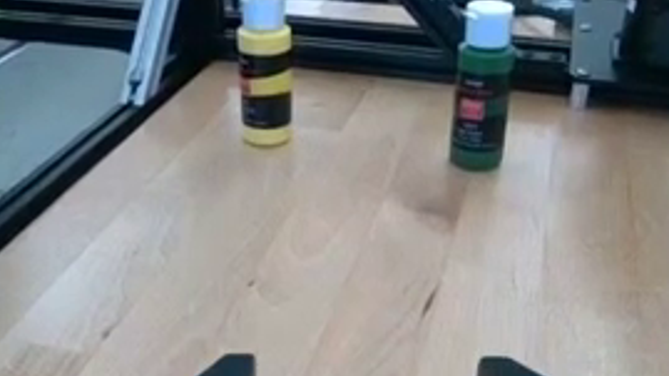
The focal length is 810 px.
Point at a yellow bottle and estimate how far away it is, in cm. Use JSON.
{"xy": [267, 33], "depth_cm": 50.0}
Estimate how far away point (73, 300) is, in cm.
39.8
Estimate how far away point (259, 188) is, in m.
0.49
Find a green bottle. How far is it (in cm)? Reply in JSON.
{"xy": [488, 13], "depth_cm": 46.4}
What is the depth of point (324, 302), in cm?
39.3
